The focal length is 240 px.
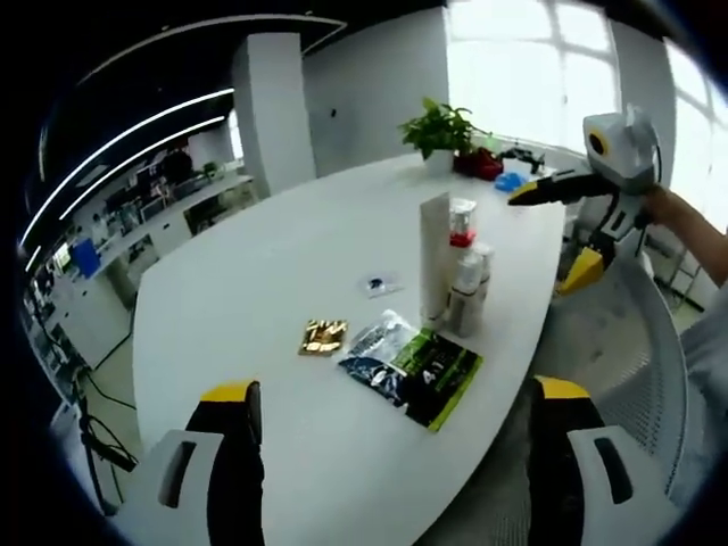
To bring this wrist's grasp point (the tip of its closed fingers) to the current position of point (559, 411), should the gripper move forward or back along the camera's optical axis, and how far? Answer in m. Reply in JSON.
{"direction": "back", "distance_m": 0.058}

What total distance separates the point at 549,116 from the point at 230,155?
5.429 meters

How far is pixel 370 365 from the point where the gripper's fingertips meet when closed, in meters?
0.174

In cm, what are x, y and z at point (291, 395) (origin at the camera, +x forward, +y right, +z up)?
(26.0, -11.9, -14.3)

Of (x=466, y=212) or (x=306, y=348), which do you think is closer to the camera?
(x=466, y=212)

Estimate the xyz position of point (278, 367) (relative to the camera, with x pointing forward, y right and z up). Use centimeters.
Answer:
(29.3, -15.0, -12.1)

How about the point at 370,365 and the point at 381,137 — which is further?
the point at 381,137

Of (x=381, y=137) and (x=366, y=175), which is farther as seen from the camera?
(x=381, y=137)

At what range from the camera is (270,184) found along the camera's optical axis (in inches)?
91.74

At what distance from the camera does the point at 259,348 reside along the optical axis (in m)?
0.320

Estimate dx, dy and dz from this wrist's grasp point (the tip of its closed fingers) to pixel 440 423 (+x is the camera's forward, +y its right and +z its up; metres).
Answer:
(0.096, 0.060, -0.102)

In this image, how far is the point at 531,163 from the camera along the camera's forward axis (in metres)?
1.115

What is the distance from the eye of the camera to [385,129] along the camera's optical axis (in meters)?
2.402

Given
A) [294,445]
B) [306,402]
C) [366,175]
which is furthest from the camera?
[366,175]

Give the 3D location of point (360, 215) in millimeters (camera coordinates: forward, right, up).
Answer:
(680, -78, 188)

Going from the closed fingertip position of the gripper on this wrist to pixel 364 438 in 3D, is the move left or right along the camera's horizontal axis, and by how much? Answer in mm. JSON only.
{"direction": "left", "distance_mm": 21}

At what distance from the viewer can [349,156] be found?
2.870 meters

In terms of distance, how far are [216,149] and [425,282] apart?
5.486m

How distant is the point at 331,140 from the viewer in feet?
9.246

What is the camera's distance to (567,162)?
1462mm

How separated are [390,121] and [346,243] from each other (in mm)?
2456

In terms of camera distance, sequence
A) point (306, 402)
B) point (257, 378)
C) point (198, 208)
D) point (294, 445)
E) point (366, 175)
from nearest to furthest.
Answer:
1. point (294, 445)
2. point (306, 402)
3. point (257, 378)
4. point (366, 175)
5. point (198, 208)

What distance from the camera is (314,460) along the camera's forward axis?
0.636 feet

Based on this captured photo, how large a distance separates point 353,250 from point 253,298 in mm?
237

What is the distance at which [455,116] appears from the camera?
0.848m

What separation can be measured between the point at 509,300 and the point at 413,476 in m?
0.296

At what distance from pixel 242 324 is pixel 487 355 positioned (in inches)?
15.36
